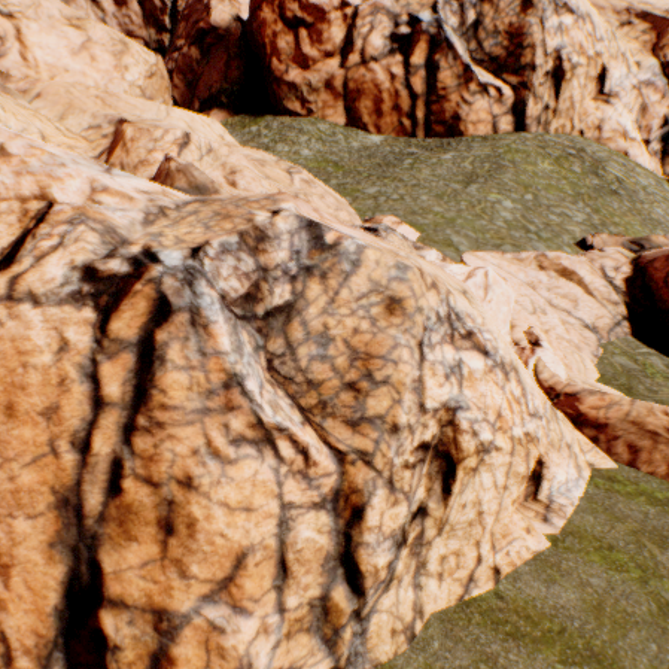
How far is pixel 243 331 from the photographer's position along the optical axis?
838 centimetres

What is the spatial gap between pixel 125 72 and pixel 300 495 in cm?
3824

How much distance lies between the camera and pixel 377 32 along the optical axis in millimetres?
43872

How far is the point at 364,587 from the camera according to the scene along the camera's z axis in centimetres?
778

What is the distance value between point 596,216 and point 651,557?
1109 inches

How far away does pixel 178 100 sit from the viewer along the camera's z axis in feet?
171

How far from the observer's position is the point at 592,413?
1538 cm

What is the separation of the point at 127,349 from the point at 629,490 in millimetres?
13511

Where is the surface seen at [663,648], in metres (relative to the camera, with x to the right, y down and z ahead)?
(6.41, 6.18, 9.08)

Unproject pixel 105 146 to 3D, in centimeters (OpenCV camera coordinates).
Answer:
(-1131, -903, 2383)

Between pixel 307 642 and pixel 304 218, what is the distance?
7.76m

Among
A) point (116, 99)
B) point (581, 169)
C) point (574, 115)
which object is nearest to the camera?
point (116, 99)

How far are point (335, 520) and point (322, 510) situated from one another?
30 centimetres

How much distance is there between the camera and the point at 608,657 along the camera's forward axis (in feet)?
28.8

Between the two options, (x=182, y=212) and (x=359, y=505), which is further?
(x=182, y=212)

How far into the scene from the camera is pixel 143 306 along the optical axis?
7663mm

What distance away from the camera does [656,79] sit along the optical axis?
56117 mm

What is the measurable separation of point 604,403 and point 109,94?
31939mm

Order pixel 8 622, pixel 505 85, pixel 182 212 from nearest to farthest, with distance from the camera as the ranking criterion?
pixel 8 622 < pixel 182 212 < pixel 505 85

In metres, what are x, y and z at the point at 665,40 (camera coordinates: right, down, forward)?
(34.81, -30.61, 56.45)

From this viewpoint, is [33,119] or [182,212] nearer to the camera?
[182,212]

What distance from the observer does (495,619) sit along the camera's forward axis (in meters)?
9.36

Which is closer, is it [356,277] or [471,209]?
[356,277]
